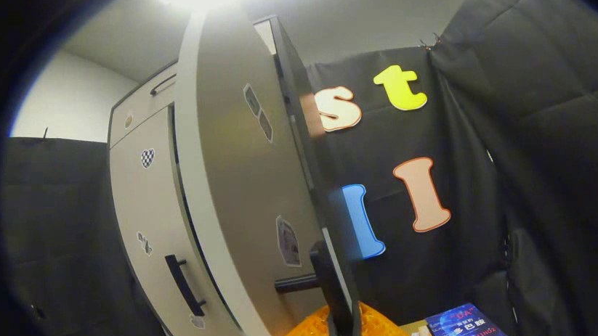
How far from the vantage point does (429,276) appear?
71.8cm

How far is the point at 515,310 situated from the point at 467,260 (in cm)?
37.2

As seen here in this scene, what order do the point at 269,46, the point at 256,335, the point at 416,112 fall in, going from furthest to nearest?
the point at 416,112 > the point at 269,46 > the point at 256,335

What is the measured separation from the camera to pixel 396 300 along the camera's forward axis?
0.713 meters

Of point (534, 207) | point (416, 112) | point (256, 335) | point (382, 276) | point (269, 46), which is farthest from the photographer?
point (416, 112)

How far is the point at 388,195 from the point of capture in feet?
2.675

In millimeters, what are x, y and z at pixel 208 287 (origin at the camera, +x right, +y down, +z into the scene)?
(-179, 233, 353)

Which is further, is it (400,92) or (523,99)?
(400,92)

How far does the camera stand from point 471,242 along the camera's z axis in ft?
2.305

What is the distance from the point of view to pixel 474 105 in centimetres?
69.9

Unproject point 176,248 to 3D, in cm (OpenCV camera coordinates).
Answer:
(-24.5, 15.8, 37.7)

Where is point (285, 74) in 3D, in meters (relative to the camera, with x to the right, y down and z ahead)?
(-0.030, -0.178, 0.361)

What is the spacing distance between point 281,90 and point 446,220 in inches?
32.11

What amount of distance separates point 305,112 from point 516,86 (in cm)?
65.3

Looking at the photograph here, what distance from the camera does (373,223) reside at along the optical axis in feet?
2.614

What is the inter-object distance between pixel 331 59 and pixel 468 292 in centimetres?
142.9

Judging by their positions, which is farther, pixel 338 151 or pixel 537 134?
pixel 338 151

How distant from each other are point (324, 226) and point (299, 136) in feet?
0.494

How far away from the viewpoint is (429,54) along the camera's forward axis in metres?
0.931

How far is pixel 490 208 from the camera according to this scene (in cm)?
67.0

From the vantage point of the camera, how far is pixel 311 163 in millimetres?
325

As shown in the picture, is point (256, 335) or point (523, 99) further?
point (523, 99)

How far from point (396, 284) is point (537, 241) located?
603 mm
